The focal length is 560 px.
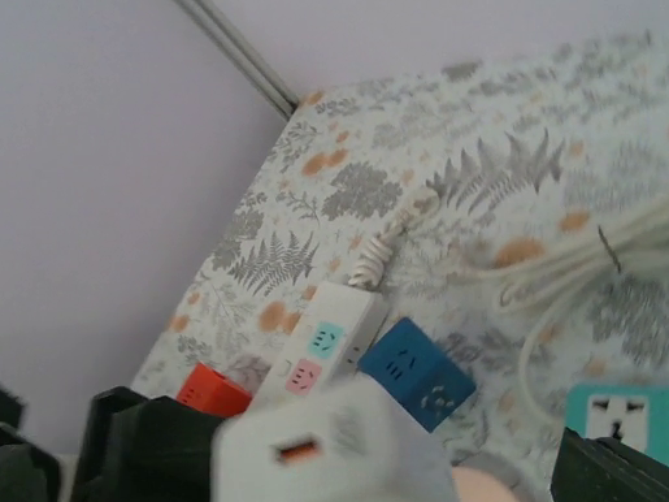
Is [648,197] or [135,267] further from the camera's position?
[135,267]

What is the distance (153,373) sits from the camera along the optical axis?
733mm

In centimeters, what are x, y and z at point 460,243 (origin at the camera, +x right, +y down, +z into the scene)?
(12.0, -0.6, 54.6)

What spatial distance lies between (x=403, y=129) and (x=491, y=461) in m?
0.425

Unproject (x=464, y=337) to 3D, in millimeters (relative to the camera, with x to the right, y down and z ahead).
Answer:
(111, 75, 485)

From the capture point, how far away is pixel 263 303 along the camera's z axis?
677 millimetres

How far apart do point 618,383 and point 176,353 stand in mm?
533

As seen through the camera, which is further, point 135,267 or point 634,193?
point 135,267

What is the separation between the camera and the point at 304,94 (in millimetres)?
931

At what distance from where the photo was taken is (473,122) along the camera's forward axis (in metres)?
0.636

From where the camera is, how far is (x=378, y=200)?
2.153 feet

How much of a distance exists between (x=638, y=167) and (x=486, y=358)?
20.4cm

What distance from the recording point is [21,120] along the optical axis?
67.9 centimetres

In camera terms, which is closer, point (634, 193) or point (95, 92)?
point (634, 193)

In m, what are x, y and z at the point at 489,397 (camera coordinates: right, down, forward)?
(0.121, 0.115, 0.442)

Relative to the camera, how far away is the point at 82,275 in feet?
2.446

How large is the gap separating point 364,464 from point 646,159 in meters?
0.452

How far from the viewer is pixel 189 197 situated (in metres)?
0.850

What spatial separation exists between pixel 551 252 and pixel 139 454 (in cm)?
35.1

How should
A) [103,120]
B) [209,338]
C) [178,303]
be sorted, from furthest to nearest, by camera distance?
[178,303]
[103,120]
[209,338]

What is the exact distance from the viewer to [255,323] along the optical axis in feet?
2.186

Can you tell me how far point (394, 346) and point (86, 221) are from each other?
19.76 inches

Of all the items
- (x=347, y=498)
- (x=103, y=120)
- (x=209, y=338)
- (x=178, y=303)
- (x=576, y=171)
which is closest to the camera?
(x=347, y=498)
